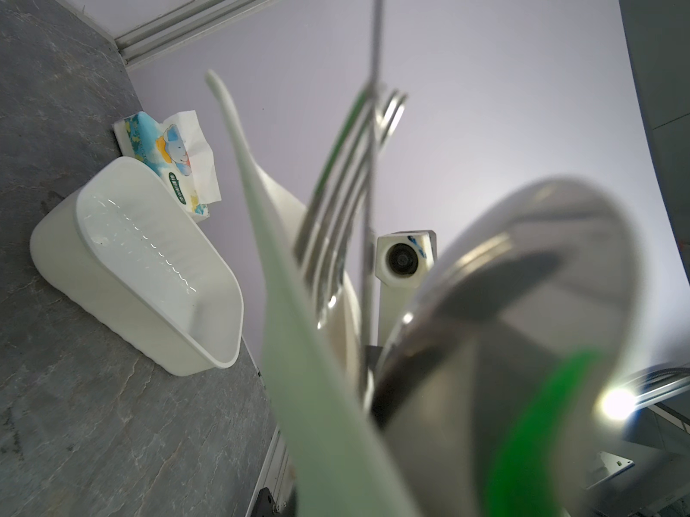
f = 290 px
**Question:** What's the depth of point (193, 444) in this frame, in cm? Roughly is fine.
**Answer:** approx. 35 cm

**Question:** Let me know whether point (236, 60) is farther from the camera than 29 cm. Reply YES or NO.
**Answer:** YES

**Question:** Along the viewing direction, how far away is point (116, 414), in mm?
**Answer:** approx. 278 mm

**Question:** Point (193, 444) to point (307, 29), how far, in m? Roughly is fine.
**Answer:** approx. 0.68 m

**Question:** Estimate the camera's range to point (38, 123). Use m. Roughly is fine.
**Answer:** approx. 0.31 m

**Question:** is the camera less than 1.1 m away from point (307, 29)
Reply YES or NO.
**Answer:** YES

